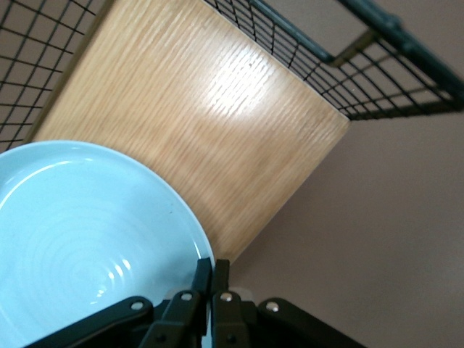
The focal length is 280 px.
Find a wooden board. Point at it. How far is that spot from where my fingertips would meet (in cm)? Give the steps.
Where the fingertips would meet: pixel (215, 277), depth ~ 16.4 cm
Wooden board: pixel (170, 87), depth ~ 15.6 cm
Ahead = object depth - fingertip depth = 15.6 - 16.4 = -0.8 cm
Right of the fingertips ~ -2.5 cm
Down from the fingertips ~ -10.9 cm
Straight-line distance = sqrt(ahead**2 + right**2 + down**2) = sqrt((-0.8)**2 + (-2.5)**2 + (-10.9)**2) = 11.2 cm
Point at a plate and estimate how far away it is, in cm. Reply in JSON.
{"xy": [97, 232], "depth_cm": 16.2}
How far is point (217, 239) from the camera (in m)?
0.17
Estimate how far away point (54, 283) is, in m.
0.17
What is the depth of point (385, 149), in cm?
31.1
